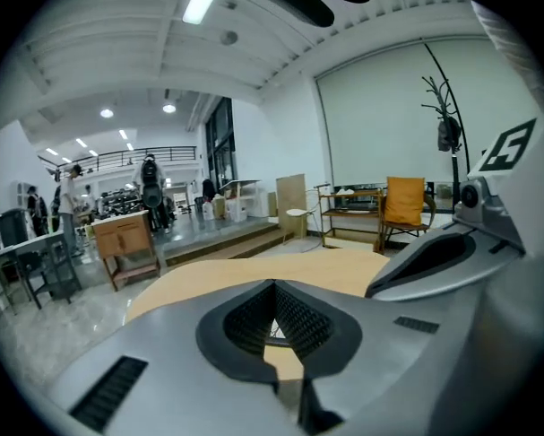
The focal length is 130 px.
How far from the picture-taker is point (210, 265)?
60.4 cm

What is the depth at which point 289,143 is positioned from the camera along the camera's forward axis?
205.5cm

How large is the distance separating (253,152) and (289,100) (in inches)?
52.30

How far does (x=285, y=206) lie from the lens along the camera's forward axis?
2.41 metres

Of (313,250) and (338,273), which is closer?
(338,273)

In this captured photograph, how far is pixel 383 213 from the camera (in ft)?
3.64

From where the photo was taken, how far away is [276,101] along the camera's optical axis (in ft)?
6.60

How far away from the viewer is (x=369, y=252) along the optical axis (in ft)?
1.73

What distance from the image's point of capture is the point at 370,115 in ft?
4.04

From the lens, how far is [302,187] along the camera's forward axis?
6.807 ft

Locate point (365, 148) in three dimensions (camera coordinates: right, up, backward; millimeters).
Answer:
(1199, 891, -1419)

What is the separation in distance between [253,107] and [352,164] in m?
2.47

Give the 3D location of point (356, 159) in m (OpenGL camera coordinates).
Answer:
(1.118, 0.777, -1.539)

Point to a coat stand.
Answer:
(455, 169)

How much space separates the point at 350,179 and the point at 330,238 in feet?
2.79

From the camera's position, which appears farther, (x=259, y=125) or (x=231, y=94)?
(x=259, y=125)

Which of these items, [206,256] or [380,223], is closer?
[380,223]

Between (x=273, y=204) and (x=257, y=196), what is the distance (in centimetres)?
34.8

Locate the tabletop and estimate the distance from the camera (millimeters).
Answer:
[222, 276], 509 millimeters

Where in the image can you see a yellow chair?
(405, 204)
